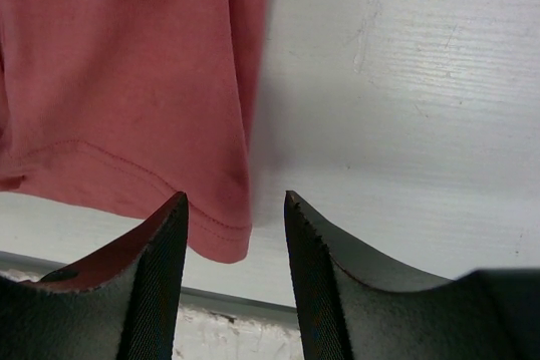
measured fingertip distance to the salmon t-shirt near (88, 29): 3.6 inches
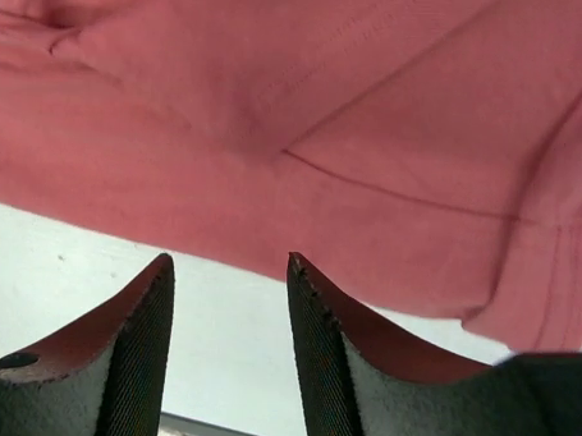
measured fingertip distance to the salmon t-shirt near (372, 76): 3.5 inches
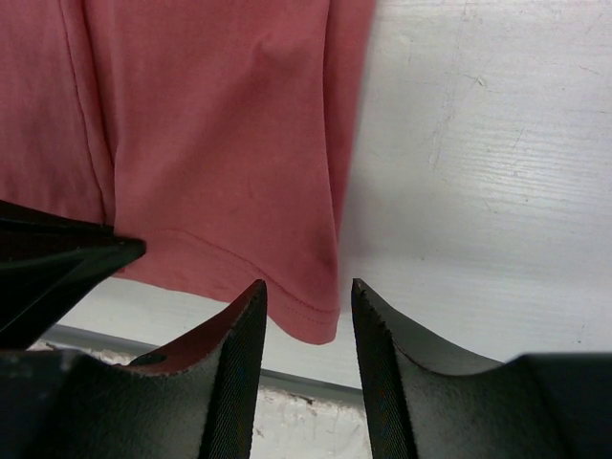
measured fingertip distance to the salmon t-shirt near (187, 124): 3.5 inches
